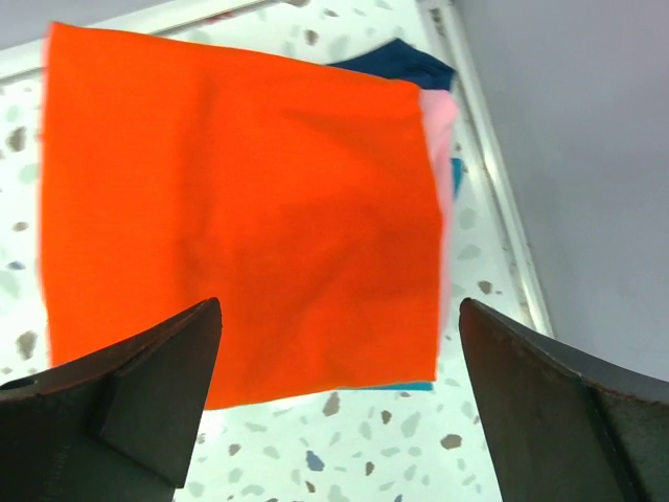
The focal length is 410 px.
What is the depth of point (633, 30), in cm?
22.7
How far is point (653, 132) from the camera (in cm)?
23.4
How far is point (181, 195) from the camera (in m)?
0.23
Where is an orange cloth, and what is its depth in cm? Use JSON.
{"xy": [261, 182], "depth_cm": 24.3}
